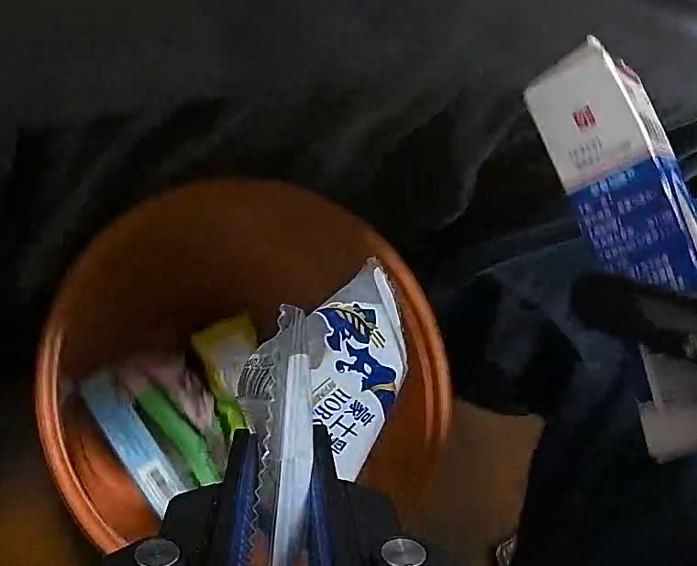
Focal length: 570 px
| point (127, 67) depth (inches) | 7.2 |
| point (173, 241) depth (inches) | 13.4 |
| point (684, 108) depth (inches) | 15.7 |
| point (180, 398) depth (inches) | 16.7 |
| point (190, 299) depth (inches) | 17.1 |
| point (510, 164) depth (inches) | 18.3 |
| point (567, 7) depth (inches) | 8.9 |
